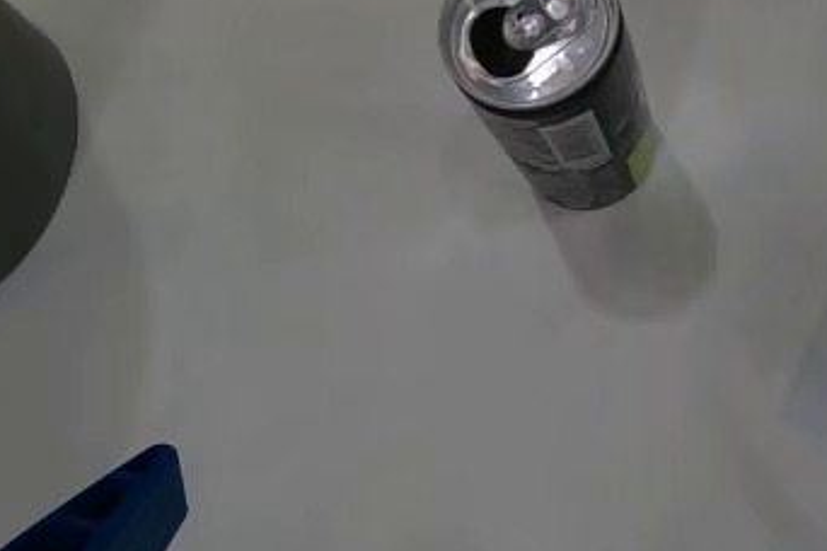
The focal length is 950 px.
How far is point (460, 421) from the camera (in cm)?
34.4
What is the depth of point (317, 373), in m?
0.360
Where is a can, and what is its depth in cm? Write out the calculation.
Position in the image: (550, 56)
Edges: (479, 114), (631, 39)
Span in pixels = √((631 - 479)² + (114 - 39)²) = 169 px
Physical span ≈ 4.9 cm
Distance from the camera = focal length × physical span / span in pixels = 950 × 4.9 / 169 = 27.5 cm
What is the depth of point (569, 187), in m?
0.330
